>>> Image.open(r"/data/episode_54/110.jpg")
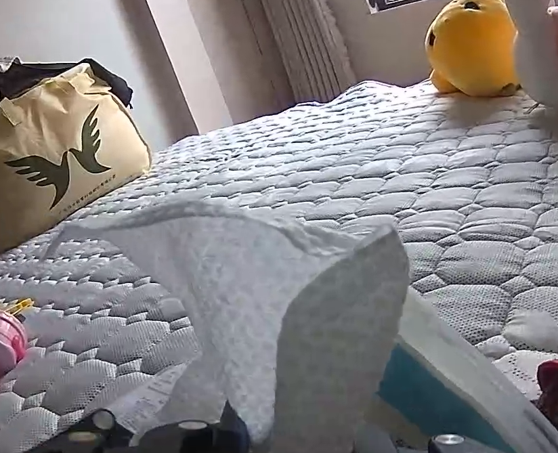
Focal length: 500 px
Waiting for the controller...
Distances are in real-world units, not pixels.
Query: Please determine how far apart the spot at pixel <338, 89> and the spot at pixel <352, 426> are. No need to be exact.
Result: 229 cm.
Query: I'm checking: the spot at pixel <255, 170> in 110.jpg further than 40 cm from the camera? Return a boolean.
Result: True
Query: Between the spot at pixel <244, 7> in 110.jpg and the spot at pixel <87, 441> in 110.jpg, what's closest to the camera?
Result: The spot at pixel <87, 441> in 110.jpg.
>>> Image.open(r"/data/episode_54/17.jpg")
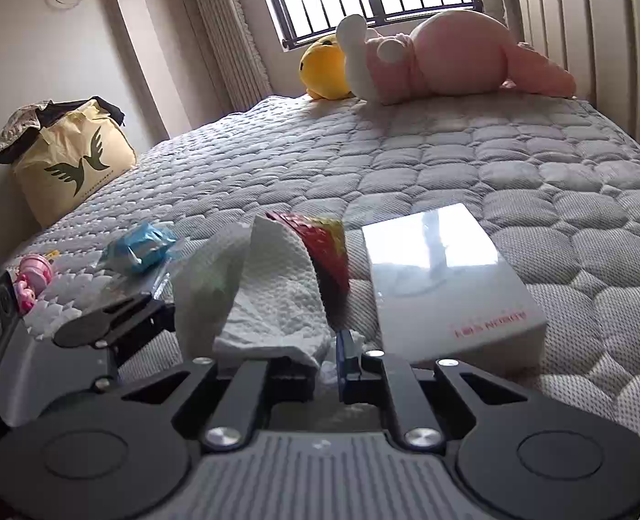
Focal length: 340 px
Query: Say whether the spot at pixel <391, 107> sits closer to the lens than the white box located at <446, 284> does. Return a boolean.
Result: False
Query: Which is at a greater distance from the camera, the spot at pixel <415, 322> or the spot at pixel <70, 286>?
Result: The spot at pixel <70, 286>.
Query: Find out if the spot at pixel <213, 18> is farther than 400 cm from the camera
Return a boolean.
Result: False
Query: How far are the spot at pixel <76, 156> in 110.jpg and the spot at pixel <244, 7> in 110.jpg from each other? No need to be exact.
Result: 147 cm.
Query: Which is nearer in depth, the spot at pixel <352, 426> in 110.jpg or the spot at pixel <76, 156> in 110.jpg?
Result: The spot at pixel <352, 426> in 110.jpg.
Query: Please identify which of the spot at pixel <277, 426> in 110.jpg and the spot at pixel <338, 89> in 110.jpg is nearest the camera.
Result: The spot at pixel <277, 426> in 110.jpg.
